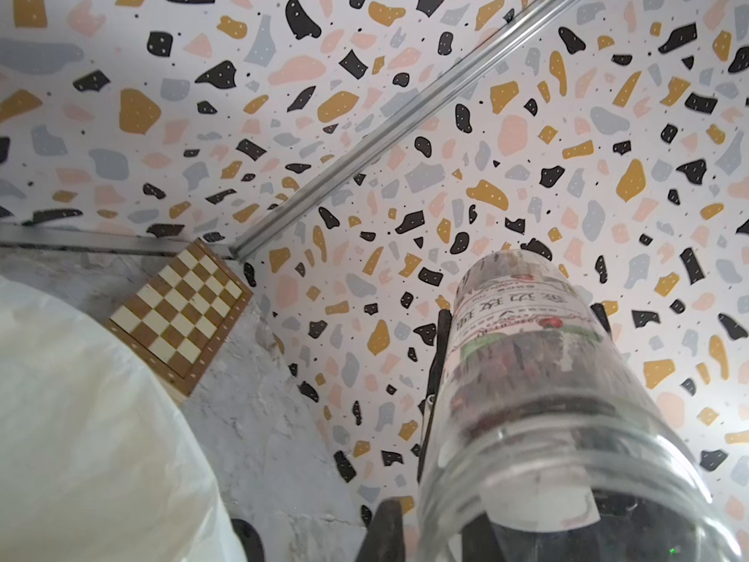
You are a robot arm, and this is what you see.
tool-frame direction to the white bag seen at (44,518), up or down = Down.
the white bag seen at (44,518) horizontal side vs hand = Left.
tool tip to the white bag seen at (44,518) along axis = 5.1 centimeters.
